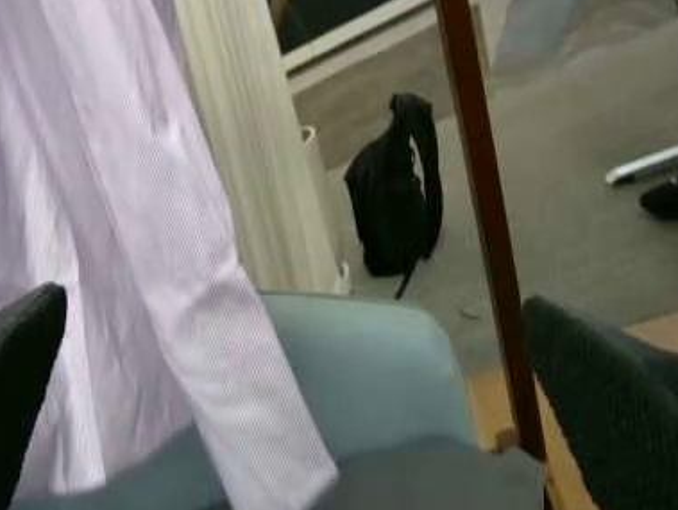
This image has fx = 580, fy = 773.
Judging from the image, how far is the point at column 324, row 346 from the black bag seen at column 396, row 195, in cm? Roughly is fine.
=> roughly 133cm
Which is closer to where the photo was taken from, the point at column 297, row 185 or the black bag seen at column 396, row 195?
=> the point at column 297, row 185
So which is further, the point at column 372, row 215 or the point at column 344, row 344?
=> the point at column 372, row 215
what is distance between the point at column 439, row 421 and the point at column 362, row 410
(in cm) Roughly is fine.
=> roughly 9cm
